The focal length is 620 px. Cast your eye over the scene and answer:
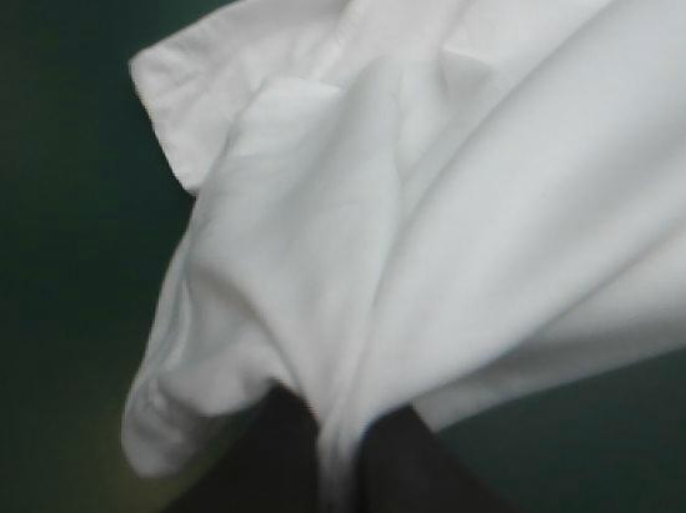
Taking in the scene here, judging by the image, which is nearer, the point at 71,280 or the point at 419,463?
the point at 419,463

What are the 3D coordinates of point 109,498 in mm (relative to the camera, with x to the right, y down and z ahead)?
(-104, 108, 282)

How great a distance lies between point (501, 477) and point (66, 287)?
0.215 m

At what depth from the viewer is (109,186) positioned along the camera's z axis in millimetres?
293

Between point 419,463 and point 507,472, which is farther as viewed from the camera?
point 507,472

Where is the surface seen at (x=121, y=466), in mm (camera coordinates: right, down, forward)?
(-100, 94, 284)

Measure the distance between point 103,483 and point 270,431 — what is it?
23.3 cm

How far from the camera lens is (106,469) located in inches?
11.15

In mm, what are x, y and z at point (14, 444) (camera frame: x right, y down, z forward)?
(-150, 86, 286)

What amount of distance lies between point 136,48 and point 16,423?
0.185m

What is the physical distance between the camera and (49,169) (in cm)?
29.5

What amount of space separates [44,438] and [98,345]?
0.048m

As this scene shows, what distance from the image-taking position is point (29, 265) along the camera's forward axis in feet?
0.961

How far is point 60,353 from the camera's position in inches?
11.38

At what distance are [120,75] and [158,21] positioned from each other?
3.2 cm

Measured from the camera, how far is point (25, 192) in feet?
0.968

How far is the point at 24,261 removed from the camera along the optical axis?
0.293 meters

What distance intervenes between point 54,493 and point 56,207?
0.428ft

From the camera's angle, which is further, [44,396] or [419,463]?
[44,396]

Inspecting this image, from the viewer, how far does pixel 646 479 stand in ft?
0.899

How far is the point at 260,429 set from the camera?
0.286 ft
